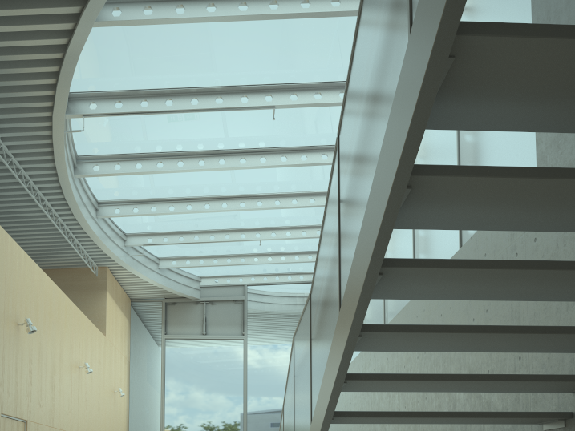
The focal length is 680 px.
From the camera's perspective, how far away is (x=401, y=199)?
240 centimetres

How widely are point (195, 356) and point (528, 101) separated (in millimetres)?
14701

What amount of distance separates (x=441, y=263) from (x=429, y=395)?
4776 millimetres

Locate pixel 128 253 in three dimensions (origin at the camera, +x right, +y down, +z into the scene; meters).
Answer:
(-3.12, 0.73, 13.72)

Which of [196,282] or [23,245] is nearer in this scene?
[23,245]

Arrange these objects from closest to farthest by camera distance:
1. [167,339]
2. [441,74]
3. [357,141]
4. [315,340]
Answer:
[441,74] < [357,141] < [315,340] < [167,339]

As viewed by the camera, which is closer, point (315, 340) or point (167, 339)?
point (315, 340)

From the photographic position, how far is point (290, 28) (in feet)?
26.3

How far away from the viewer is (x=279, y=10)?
24.3ft

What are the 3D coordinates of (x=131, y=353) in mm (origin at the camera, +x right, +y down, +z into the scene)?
(-3770, 3211, 16164)

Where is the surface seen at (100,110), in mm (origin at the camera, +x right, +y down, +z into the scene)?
(-2233, -1184, 8833)

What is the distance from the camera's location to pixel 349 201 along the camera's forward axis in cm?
337

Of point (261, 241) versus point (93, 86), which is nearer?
point (93, 86)

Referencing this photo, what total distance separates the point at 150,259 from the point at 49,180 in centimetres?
517

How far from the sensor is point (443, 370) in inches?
267

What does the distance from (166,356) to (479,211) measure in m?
14.4

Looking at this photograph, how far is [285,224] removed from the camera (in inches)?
542

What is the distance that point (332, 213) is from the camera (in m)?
3.96

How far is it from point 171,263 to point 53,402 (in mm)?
6238

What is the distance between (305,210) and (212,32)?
218 inches

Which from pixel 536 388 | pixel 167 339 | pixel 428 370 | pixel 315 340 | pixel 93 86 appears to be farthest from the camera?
pixel 167 339

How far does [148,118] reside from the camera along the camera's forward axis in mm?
9480

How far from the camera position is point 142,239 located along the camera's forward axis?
1364cm
